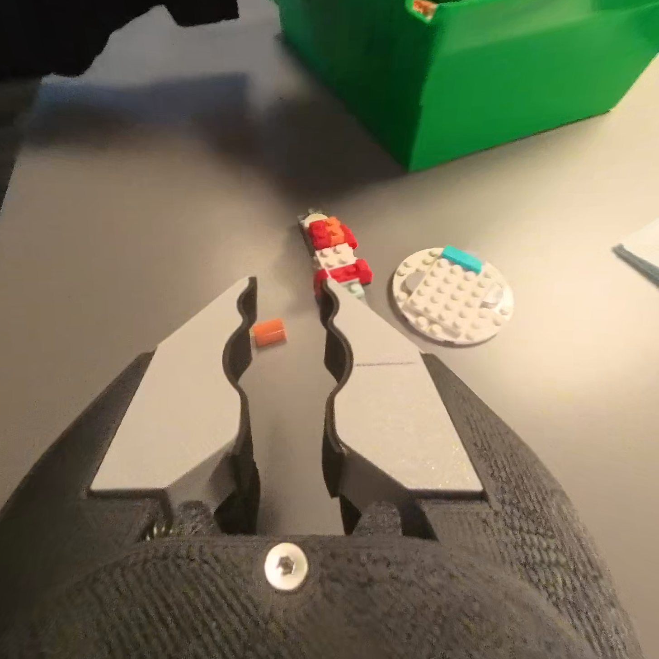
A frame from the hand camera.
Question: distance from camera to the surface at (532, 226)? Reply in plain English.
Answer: The camera is separated from the surface at (532, 226) by 0.24 metres.

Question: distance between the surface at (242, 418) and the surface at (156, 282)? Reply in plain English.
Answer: The 3D distance between the surface at (242, 418) and the surface at (156, 282) comes to 0.17 metres.

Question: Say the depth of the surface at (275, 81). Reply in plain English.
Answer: Relative to the camera, the surface at (275, 81) sits at a depth of 0.33 metres.

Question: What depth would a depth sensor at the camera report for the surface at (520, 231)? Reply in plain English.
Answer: The range from the camera to the surface at (520, 231) is 0.24 metres.

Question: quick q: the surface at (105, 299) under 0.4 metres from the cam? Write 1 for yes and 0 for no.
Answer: 1

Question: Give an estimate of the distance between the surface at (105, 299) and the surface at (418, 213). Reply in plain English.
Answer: Measured point to point, the surface at (105, 299) and the surface at (418, 213) are 0.21 metres apart.

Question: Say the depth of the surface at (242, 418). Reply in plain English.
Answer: The surface at (242, 418) is at a depth of 0.08 metres.

